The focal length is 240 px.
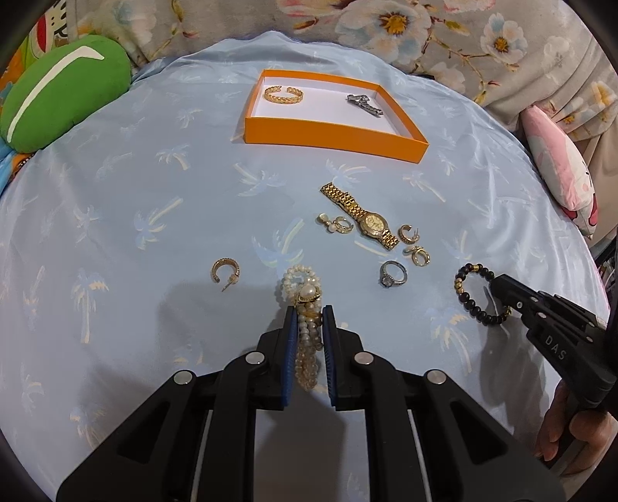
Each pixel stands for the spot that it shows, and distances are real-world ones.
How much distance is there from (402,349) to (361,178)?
157 millimetres

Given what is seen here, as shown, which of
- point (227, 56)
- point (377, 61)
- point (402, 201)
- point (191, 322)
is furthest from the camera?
point (377, 61)

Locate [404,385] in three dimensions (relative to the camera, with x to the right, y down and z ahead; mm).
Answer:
(31, 44, 64)

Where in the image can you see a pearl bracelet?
(304, 285)

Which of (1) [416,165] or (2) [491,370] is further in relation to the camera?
(1) [416,165]

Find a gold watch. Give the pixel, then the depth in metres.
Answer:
[365,216], 0.182 metres

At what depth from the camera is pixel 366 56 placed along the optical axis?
372mm

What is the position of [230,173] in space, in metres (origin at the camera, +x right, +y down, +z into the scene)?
(-0.070, -0.069, 0.196)

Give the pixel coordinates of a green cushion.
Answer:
(64,92)

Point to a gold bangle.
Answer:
(284, 93)

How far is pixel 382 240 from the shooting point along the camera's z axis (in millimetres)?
175

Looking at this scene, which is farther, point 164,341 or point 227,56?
point 227,56

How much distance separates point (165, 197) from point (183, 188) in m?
0.02

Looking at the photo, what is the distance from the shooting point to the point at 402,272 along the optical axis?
0.17m

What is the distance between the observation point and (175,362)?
0.356 feet

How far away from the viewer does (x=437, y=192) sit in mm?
231

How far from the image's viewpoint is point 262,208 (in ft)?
0.58

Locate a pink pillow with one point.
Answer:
[559,170]

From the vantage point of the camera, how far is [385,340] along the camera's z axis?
135 millimetres

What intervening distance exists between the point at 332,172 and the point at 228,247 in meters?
0.12

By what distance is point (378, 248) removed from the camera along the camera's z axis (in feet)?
0.57

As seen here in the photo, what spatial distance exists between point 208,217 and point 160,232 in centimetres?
3.9

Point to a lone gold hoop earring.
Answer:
(225,270)
